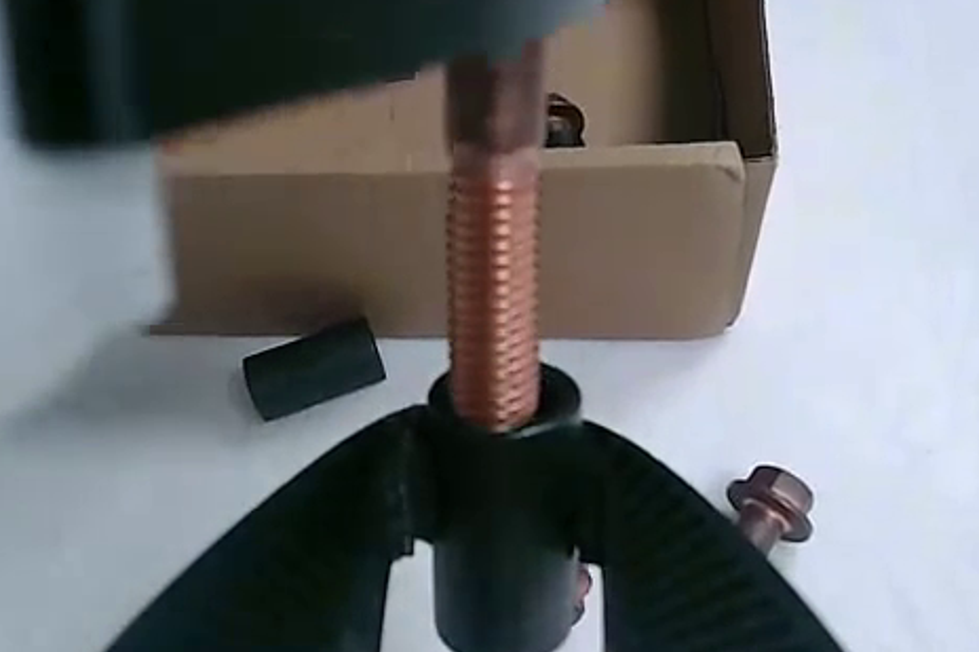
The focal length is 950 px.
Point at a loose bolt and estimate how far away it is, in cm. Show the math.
Location: (773, 499)
Opposite edges: (749, 472), (799, 543)
Apparent size = sqrt((799 - 749)^2 + (543 - 472)^2) = 87 px
Actual size ≈ 1.8 cm
Distance = focal length * actual size / apparent size = 950 * 1.8 / 87 = 19.7 cm
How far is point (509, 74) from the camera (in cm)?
9.3
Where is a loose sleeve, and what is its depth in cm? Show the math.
Location: (313, 370)
Opposite edges: (247, 392), (376, 346)
Apparent size = sqrt((376 - 247)^2 + (392 - 346)^2) = 137 px
Actual size ≈ 3.4 cm
Distance = focal length * actual size / apparent size = 950 * 3.4 / 137 = 23.6 cm
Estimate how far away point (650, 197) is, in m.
0.21
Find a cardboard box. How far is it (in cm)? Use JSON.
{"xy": [617, 250], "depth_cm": 22.7}
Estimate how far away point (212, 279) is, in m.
0.25
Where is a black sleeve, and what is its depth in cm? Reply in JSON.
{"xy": [507, 562], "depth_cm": 12.4}
